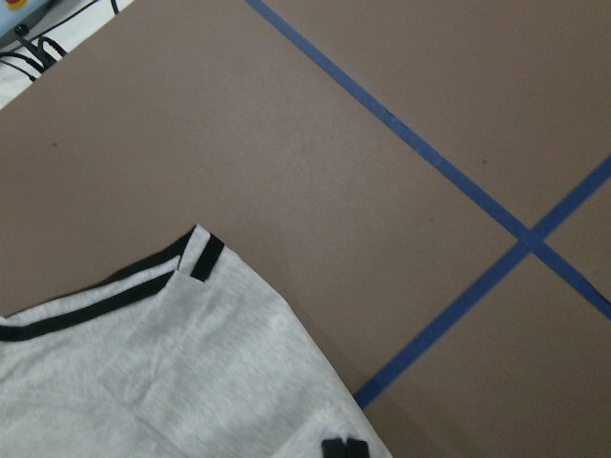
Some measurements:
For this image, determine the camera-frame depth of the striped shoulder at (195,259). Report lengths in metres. 0.309 m.
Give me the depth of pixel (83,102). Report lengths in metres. 0.399 m.
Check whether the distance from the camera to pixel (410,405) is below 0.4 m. Yes.
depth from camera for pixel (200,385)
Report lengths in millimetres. 283 mm.
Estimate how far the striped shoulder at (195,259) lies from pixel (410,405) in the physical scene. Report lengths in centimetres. 16.9 cm.
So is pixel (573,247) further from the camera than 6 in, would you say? Yes.
